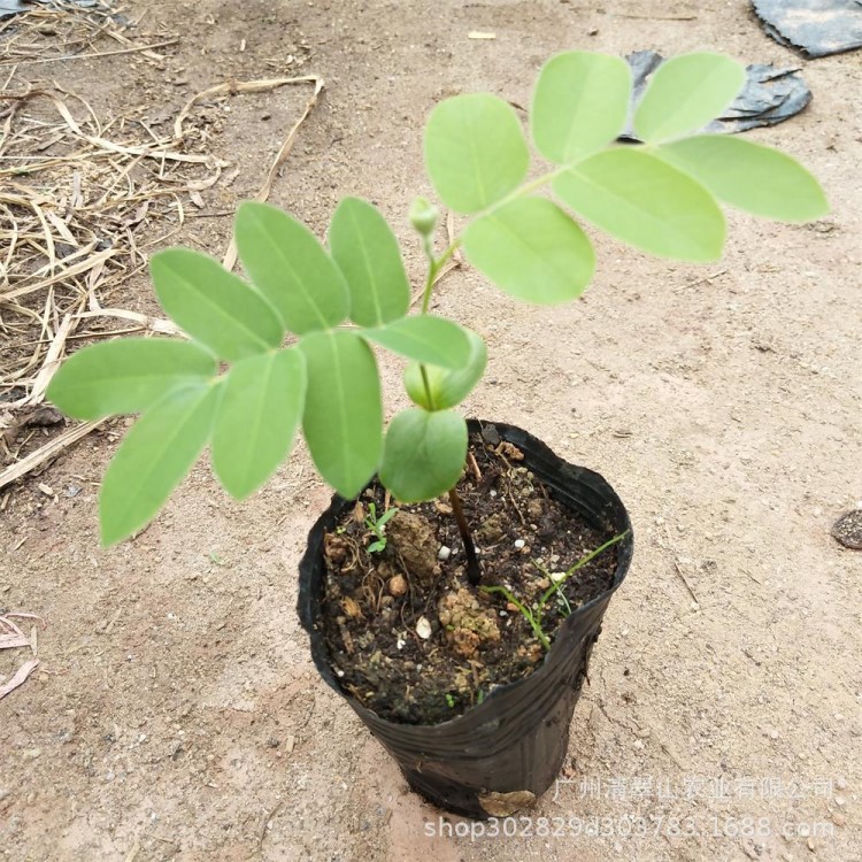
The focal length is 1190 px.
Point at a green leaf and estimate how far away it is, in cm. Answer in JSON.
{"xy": [645, 204], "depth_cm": 28.6}
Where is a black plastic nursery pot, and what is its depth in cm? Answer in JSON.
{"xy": [509, 713], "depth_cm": 35.8}
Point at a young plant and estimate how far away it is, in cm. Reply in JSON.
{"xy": [376, 287], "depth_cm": 30.3}
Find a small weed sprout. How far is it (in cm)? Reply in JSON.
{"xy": [551, 590], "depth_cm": 38.0}
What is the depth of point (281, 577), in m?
0.508
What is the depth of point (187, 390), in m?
0.288
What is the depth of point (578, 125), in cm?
30.2
